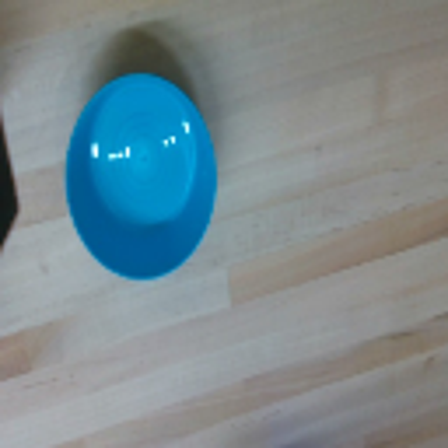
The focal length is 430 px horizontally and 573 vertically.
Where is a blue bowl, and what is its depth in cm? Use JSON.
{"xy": [141, 176], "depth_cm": 37.7}
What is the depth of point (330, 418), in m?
0.511
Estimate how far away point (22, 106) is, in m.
0.346
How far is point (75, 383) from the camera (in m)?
0.435
